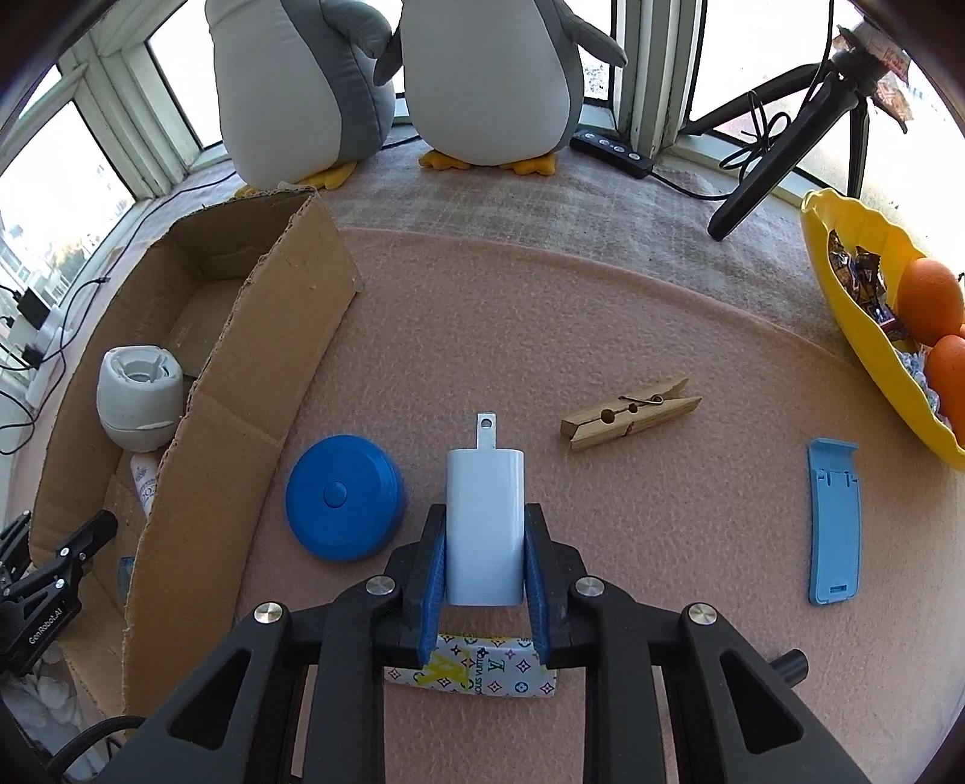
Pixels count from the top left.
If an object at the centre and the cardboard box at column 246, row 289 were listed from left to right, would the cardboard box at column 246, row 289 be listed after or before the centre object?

Before.

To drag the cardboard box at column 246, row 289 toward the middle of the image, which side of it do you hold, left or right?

Right.

